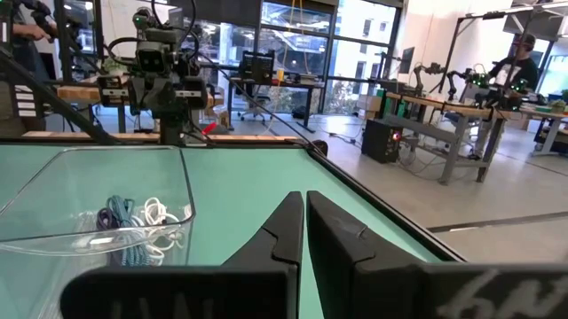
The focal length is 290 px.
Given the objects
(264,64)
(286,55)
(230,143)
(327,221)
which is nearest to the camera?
(327,221)

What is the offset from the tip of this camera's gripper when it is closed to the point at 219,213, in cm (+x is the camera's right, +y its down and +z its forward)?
(-11.0, 7.1, 34.3)

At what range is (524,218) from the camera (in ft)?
8.186

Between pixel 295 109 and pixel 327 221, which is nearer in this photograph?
pixel 327 221

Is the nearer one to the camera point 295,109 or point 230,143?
point 230,143

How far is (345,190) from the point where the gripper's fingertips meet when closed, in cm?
49.4

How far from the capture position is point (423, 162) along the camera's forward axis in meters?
3.579

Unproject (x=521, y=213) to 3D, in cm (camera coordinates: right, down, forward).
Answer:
(216.2, 51.1, 258.3)

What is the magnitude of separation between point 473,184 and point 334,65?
2.990 metres

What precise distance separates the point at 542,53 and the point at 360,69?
2.740m

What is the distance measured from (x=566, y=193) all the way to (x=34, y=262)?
4439 millimetres

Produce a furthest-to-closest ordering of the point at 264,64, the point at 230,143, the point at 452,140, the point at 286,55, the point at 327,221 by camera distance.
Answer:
the point at 286,55 → the point at 264,64 → the point at 452,140 → the point at 230,143 → the point at 327,221

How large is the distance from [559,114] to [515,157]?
32.96 inches

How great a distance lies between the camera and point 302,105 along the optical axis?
4891 millimetres

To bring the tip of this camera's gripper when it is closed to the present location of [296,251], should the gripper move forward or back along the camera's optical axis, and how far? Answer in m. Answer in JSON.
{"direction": "back", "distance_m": 0.046}

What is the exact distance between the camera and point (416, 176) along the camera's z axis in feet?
10.541

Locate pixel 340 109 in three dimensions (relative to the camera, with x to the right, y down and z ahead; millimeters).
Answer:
(1063, -881, 5353)

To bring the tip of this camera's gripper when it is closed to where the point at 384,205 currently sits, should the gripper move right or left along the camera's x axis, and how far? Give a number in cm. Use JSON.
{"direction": "right", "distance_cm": 17.3}

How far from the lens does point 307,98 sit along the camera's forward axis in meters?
4.614

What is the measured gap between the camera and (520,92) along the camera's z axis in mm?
2984

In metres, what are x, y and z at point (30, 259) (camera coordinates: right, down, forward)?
(-0.190, 0.077, 0.215)

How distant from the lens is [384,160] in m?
3.579

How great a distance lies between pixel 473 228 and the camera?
2.242 m

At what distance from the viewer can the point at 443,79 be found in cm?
361.8

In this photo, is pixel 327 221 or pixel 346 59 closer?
pixel 327 221

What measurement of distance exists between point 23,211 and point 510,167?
4.936 metres

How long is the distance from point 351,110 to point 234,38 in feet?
8.060
